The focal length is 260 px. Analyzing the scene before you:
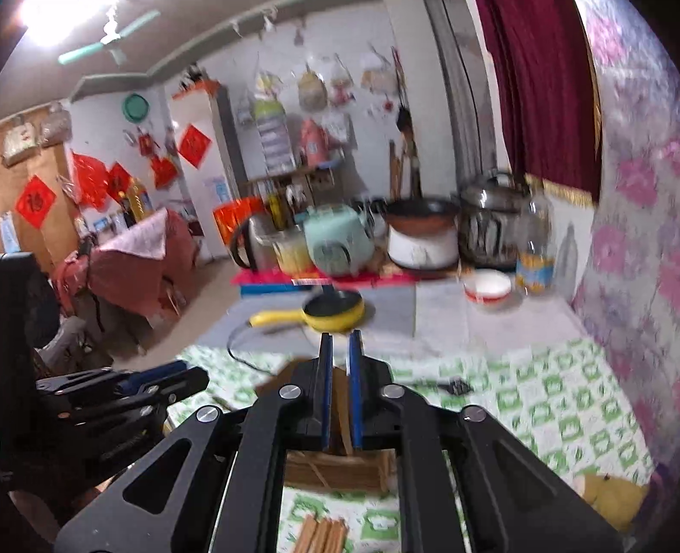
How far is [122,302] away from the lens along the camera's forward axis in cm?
117.7

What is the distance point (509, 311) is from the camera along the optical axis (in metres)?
0.530

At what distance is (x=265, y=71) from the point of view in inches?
71.22

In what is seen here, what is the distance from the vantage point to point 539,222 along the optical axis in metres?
0.504

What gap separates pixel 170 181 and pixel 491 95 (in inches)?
118.43

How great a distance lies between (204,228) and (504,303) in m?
2.675

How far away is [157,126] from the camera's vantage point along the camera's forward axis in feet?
6.804

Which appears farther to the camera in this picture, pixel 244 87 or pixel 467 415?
pixel 244 87

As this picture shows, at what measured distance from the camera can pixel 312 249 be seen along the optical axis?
0.832 metres

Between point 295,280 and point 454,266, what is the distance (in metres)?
0.531

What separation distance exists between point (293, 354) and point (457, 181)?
1997 millimetres

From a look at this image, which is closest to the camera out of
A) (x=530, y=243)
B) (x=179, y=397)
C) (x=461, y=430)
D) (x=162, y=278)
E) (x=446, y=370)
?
(x=461, y=430)

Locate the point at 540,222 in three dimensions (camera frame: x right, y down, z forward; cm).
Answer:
(49.4, -13.0, 50.4)

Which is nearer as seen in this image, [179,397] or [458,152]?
[179,397]

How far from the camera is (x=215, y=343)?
0.638 meters

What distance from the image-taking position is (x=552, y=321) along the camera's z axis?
44.4 cm

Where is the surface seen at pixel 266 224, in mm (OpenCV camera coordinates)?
(-285, -201, 984)

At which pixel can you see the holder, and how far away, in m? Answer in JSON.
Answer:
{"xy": [335, 471], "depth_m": 0.225}
